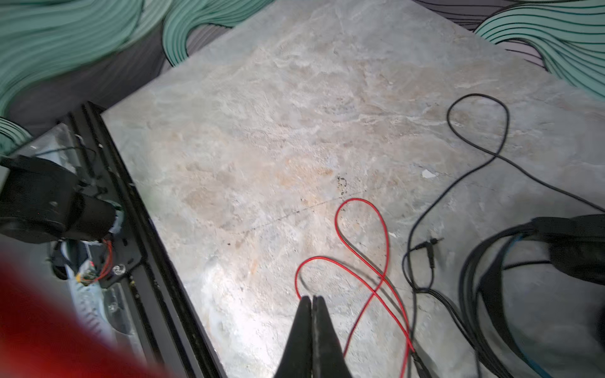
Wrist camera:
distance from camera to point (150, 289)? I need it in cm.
32.5
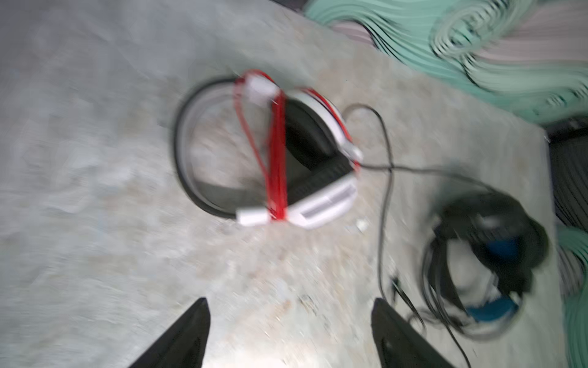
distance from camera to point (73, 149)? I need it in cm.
22.8
